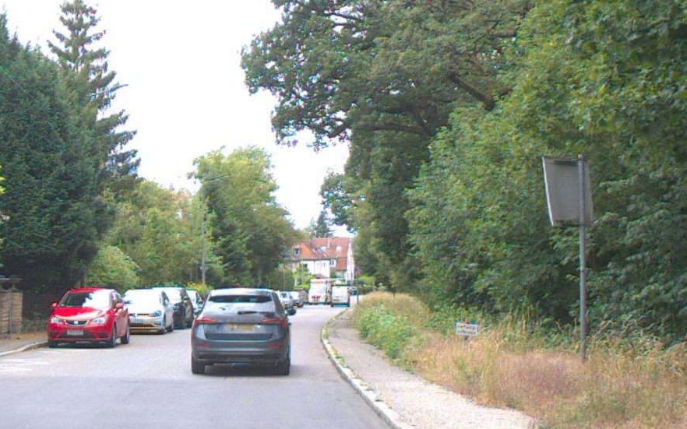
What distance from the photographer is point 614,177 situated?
21.2m

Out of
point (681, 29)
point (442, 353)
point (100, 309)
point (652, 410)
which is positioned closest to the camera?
point (652, 410)

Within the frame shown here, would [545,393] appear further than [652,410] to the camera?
Yes

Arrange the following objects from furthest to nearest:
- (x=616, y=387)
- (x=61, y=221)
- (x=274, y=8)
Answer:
(x=274, y=8) → (x=61, y=221) → (x=616, y=387)

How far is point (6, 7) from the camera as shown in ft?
116

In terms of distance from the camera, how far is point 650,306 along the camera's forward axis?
18.9 metres

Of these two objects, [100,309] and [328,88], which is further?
[328,88]

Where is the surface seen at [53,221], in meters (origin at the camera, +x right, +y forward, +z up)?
(-8.10, 34.57, -0.16)

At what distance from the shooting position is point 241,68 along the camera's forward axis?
194ft

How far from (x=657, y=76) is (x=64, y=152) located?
73.5 feet

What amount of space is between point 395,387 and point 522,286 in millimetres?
8680

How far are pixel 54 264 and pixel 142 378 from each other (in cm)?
1790

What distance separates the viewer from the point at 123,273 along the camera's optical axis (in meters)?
50.7

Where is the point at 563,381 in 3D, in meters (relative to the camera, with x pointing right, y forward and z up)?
(2.62, 15.36, -1.91)

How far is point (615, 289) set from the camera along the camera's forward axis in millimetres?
21091

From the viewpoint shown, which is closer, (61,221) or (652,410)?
(652,410)

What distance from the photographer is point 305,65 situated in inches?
2028

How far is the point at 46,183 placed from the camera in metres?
34.1

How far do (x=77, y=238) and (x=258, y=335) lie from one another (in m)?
15.9

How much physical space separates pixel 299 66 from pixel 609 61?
38.4m

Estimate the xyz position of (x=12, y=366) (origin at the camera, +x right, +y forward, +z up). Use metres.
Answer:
(-6.09, 22.66, -2.67)

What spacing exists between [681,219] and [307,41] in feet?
113

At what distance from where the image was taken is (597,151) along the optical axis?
836 inches
